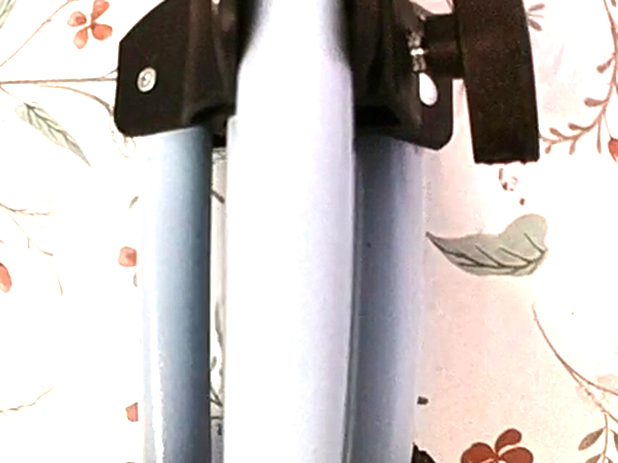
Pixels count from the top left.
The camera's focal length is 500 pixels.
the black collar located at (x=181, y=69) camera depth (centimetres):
7
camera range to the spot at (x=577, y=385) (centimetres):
10
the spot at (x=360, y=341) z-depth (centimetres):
7
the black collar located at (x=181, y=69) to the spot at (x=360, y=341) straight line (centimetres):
5
